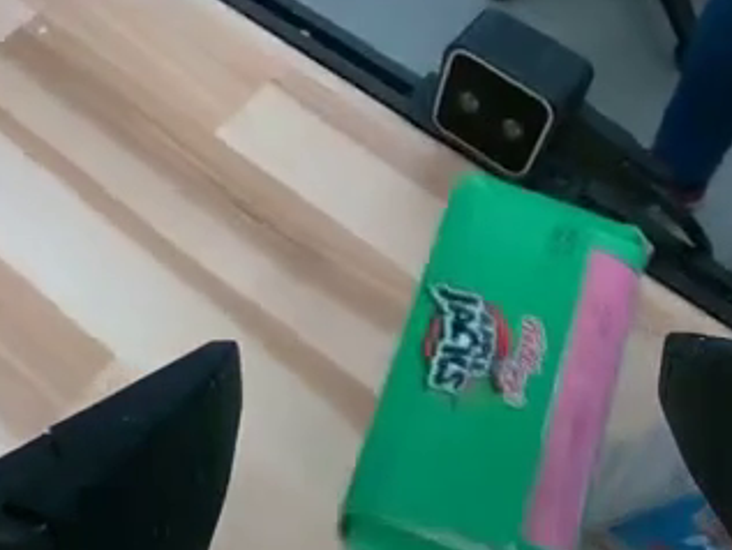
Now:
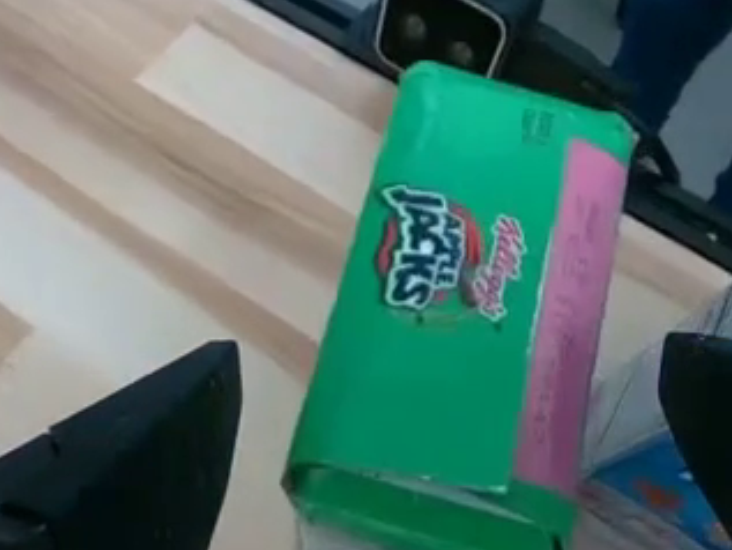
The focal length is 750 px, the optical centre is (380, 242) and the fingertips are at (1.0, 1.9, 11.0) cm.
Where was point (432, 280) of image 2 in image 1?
[467, 369]
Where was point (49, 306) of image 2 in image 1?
[130, 337]
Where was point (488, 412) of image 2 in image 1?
[506, 484]
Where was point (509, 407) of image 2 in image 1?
[524, 481]
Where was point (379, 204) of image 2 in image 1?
[427, 298]
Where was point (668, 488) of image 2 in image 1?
out of view
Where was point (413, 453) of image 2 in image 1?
[443, 514]
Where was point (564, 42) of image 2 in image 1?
[607, 124]
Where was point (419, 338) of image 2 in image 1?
[453, 417]
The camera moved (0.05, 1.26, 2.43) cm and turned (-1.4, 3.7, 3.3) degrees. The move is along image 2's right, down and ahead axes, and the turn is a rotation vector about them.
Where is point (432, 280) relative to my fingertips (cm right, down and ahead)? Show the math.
Same point in image 1: (467, 369)
Lens distortion: small
With the camera's turn undone = (467, 369) rotated by (1.4, -3.7, -3.3) degrees = (425, 346)
Disparity in y = 346 - 280 = 66 px
Pixels from centre = 346 - 242 = 104 px
Depth = (focal length * move down - pixels from centre * move ahead) / disparity = (750 * 1.26 - 104 * 2.43) / 66 = (945 - 252.72) / 66 = 692.28 / 66 = 10.5 cm
Right of the camera = (x - centre x) * depth / focal length = (432 - 380) * 10.5 / 750 = 0.7 cm
Down from the camera = (y - centre y) * depth / focal length = (280 - 242) * 10.5 / 750 = 0.5 cm
Offset = (right, down, depth) - fingertips = (0.7, 0.5, 10.5) - (1.0, 1.9, 11.0) = (-0.3, -1.4, -0.5) cm
Between the fingers? maybe
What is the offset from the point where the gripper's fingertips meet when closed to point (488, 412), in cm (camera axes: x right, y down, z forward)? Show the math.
Same point in image 1: (506, 484)
Lens distortion: small
With the camera's turn undone = (506, 484) rotated by (1.4, -3.7, -3.3) degrees = (469, 456)
Disparity in y = 456 - 412 = 44 px
Pixels from centre = 456 - 242 = 214 px
Depth = (focal length * move down - pixels from centre * move ahead) / disparity = (750 * 1.26 - 214 * 2.43) / 44 = (945 - 520.02) / 44 = 424.98 / 44 = 9.7 cm
Right of the camera = (x - centre x) * depth / focal length = (488 - 380) * 9.7 / 750 = 1.4 cm
Down from the camera = (y - centre y) * depth / focal length = (412 - 242) * 9.7 / 750 = 2.2 cm
Offset = (right, down, depth) - fingertips = (1.4, 2.2, 9.7) - (1.0, 1.9, 11.0) = (0.4, 0.3, -1.3) cm
Between the fingers? yes
